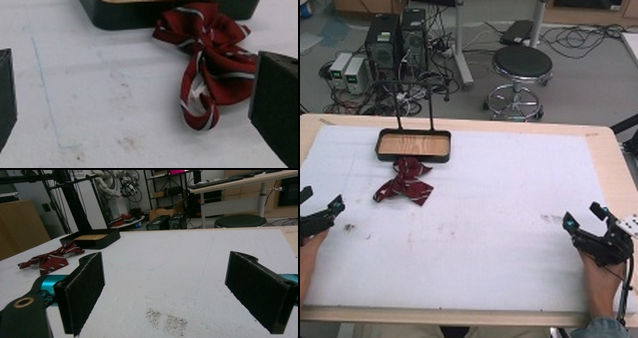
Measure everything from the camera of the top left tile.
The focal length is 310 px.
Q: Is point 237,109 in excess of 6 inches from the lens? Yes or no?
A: yes
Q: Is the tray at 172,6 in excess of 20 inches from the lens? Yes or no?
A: no
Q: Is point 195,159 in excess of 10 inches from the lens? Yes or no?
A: no
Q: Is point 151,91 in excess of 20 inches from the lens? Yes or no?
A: no
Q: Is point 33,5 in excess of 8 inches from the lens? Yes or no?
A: yes
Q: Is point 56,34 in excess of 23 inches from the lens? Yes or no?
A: no
